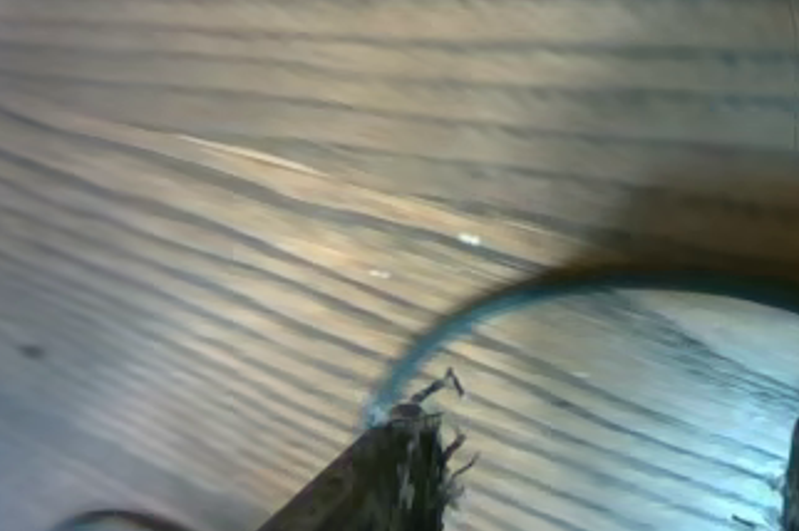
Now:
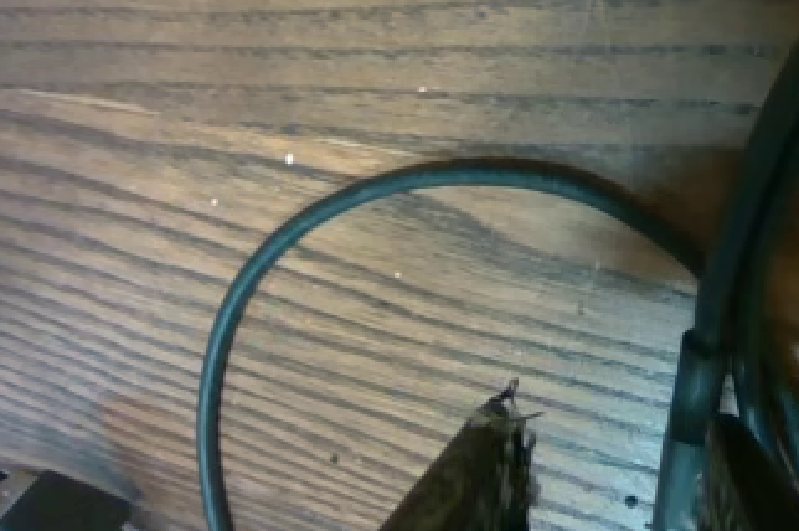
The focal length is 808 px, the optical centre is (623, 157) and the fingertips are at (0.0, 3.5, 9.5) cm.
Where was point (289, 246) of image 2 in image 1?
[462, 330]
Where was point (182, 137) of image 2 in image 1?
[350, 203]
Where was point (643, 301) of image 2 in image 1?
out of view
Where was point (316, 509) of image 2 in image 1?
out of view
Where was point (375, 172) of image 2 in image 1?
[570, 264]
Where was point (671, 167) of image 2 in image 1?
out of view
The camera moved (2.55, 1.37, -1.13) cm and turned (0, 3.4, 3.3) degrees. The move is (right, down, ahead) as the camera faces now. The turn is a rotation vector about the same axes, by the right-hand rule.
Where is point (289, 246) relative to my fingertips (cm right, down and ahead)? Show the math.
In image 1: (462, 330)
Lens distortion: small
With the camera's turn undone = (462, 330) rotated by (0, -3.4, -3.3) degrees = (422, 343)
Disparity in x = 422 - 289 = 133 px
Pixels from centre = 422 - 623 = -201 px
Depth = (focal length · move right - pixels from centre · move ahead) / disparity = (808 · 2.55 - (-201) · (-1.13)) / 133 = (2060.4 - 227.13) / 133 = 1833.27 / 133 = 13.8 cm
Right of the camera = (x - centre x) · depth / focal length = (289 - 623) · 13.8 / 808 = -5.7 cm
Down from the camera = (y - centre y) · depth / focal length = (246 - 157) · 13.8 / 808 = 1.5 cm
Offset = (right, down, depth) - fingertips = (-5.7, 1.5, 13.8) - (0.0, 3.5, 9.5) = (-5.7, -2.0, 4.3) cm
Would the fingertips close on that exact spot? no
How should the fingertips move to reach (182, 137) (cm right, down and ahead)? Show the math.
In image 1: (350, 203)
Lens distortion: small
With the camera's turn undone = (350, 203) rotated by (0, -3.4, -3.3) degrees = (299, 221)
Disparity in x = 299 - 182 = 117 px
Pixels from centre = 299 - 623 = -324 px
Depth = (focal length · move right - pixels from centre · move ahead) / disparity = (808 · 2.55 - (-324) · (-1.13)) / 117 = (2060.4 - 366.12) / 117 = 1694.28 / 117 = 14.5 cm
Right of the camera = (x - centre x) · depth / focal length = (182 - 623) · 14.5 / 808 = -7.9 cm
Down from the camera = (y - centre y) · depth / focal length = (137 - 157) · 14.5 / 808 = -0.4 cm
Offset = (right, down, depth) - fingertips = (-7.9, -0.4, 14.5) - (0.0, 3.5, 9.5) = (-7.9, -3.9, 5.0) cm
Would the fingertips close on that exact spot? no
